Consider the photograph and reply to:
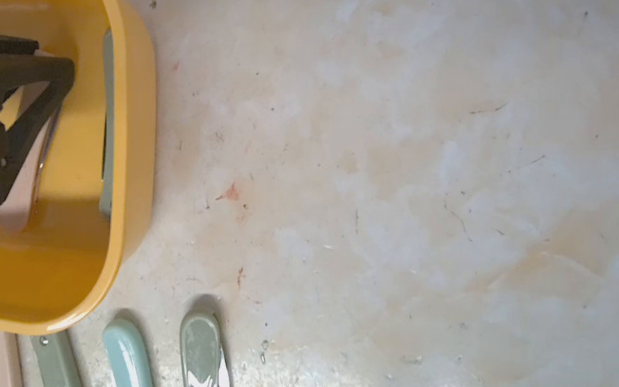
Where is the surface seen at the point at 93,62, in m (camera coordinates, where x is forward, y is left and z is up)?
(0.229, 0.116, 0.065)

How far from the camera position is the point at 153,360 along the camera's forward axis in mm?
261

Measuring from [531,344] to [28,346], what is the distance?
0.268m

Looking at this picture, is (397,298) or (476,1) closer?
(476,1)

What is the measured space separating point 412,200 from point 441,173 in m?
0.017

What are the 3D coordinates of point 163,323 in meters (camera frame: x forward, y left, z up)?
(0.257, 0.083, -0.067)

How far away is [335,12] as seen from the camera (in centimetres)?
22.3

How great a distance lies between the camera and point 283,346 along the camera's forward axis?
253 millimetres

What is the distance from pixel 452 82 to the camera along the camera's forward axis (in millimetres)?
226

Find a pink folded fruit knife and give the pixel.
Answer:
(21, 177)

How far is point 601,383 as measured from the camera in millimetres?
246

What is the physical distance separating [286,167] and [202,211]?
1.95 inches

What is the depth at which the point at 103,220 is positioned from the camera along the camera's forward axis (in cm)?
24.4

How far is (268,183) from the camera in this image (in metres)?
0.239

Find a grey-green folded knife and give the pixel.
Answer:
(108,117)

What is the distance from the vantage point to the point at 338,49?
22.6 cm
